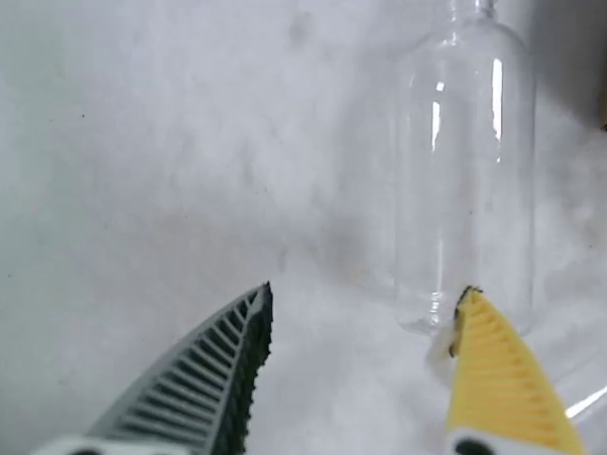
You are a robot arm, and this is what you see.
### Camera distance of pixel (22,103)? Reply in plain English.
Looking through the camera, pixel (22,103) is about 17.7 centimetres away.

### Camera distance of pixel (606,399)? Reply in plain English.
Looking through the camera, pixel (606,399) is about 15.6 centimetres away.

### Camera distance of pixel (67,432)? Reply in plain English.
Looking through the camera, pixel (67,432) is about 16.5 centimetres away.

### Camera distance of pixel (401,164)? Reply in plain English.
Looking through the camera, pixel (401,164) is about 16.7 centimetres away.

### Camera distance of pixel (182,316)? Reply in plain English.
Looking through the camera, pixel (182,316) is about 16.7 centimetres away.

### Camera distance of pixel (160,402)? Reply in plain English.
Looking through the camera, pixel (160,402) is about 8.6 centimetres away.

